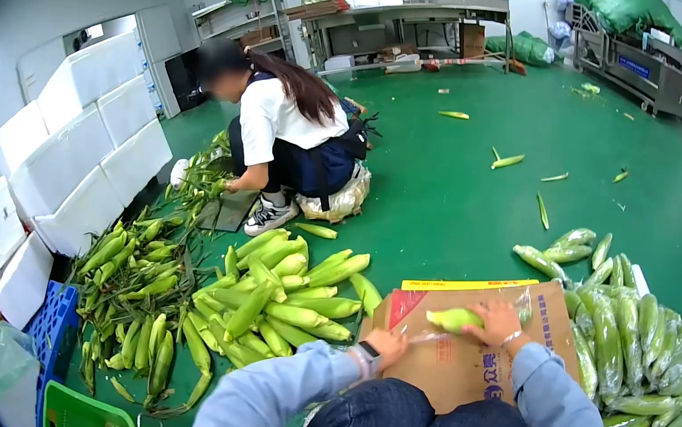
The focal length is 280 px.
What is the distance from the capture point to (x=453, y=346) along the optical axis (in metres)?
0.496

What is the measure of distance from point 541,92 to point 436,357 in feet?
9.204

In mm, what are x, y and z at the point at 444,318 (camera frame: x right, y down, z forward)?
(209, 218, 509)

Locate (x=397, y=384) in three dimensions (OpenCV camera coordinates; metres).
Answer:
(0.067, 0.214, 0.290)

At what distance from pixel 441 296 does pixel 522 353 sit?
26.3 centimetres

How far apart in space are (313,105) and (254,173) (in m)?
0.309

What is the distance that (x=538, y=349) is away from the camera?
323mm

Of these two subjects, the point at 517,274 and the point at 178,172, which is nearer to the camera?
the point at 517,274

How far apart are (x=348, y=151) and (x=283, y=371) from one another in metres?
0.834

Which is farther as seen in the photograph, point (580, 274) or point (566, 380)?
point (580, 274)

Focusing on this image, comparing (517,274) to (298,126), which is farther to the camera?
(298,126)

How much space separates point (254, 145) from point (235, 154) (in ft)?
0.508

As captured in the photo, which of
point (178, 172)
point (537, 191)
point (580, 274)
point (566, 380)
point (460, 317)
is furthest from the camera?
point (178, 172)

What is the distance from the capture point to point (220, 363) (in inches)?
29.60

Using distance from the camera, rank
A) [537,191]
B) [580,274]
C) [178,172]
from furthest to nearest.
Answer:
[178,172] → [537,191] → [580,274]

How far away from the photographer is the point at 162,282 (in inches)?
36.40

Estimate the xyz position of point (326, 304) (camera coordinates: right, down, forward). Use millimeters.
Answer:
(-45, 264, 769)

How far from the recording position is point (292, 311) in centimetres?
72.1

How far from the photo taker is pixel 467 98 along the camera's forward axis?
2007mm

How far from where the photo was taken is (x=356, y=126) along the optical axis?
101.9 centimetres

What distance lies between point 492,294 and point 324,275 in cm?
49.5

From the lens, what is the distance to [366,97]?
2256 mm

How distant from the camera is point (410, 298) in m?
0.608
